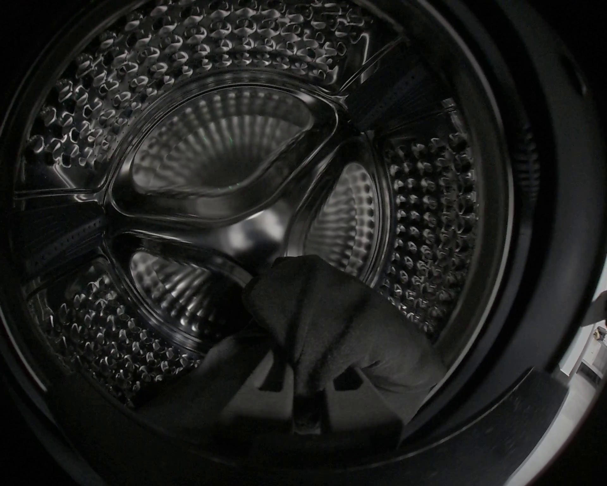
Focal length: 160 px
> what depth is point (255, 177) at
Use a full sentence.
Along the camera's viewing axis, point (255, 177) is 19.6 centimetres out.
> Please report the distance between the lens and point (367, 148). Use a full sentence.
Judging by eye, point (367, 148) is 25.4 centimetres from the camera.
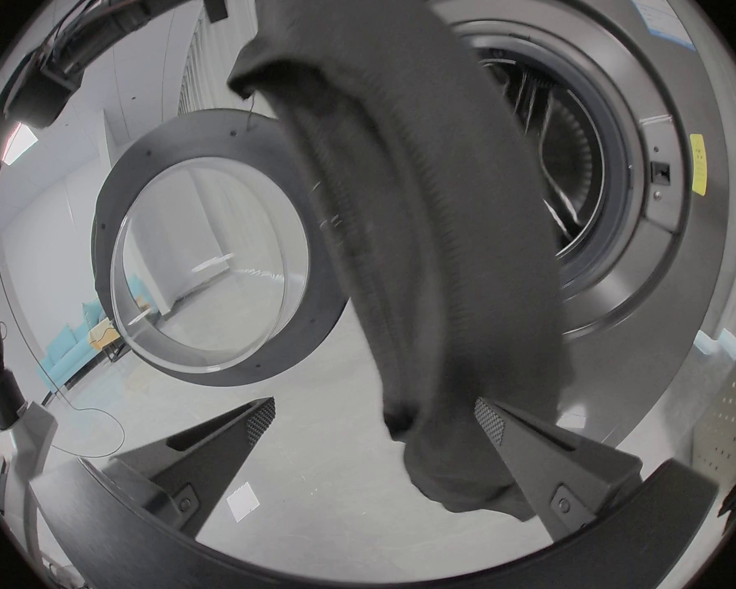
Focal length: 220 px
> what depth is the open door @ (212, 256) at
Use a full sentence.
Along the camera's viewing axis, the open door @ (212, 256) is 26.9 centimetres out.
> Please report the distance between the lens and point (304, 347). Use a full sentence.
Judging by eye, point (304, 347) is 36.5 centimetres from the camera.
